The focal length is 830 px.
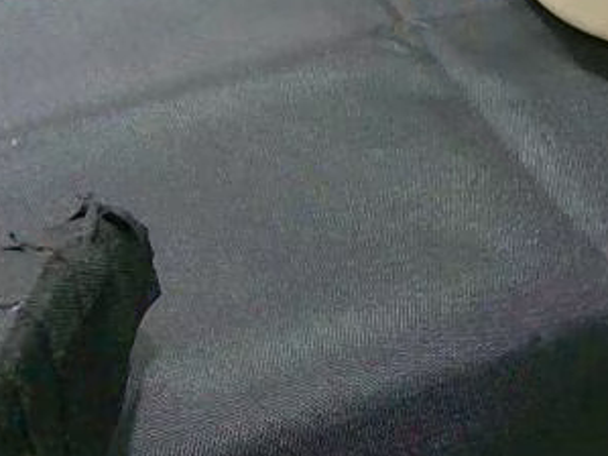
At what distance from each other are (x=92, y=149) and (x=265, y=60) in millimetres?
39

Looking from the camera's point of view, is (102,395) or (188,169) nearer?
(102,395)

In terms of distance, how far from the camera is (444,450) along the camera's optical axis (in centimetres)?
12.8

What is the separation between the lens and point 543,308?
0.13 m

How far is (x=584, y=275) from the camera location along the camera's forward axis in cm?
13.8

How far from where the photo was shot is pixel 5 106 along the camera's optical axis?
155 mm

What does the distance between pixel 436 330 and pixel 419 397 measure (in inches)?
0.43

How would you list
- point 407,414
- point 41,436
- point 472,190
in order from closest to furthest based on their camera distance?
point 41,436 < point 407,414 < point 472,190

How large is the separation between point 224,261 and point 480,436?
1.92 inches

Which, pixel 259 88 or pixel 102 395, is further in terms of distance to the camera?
pixel 259 88

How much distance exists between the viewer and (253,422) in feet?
0.40

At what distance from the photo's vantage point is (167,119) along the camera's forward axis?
0.15 meters

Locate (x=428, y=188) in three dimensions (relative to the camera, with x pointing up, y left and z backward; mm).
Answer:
(7, -23, -147)

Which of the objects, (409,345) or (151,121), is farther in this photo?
(151,121)

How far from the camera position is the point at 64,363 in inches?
3.16

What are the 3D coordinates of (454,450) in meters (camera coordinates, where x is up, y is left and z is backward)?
(-0.034, -0.023, -0.129)

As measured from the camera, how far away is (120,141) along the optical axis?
0.15 meters

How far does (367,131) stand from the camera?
15.5 cm

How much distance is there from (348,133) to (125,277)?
63mm

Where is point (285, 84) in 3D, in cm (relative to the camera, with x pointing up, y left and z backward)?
(2.8, 0.3, -16.2)

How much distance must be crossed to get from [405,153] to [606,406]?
5.5cm

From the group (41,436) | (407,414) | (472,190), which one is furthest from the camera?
(472,190)
